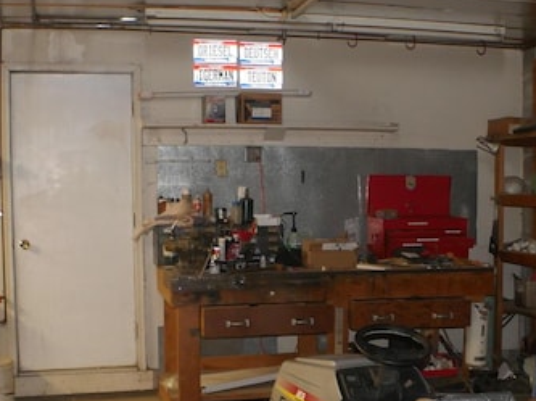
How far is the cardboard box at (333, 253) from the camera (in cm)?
521.5
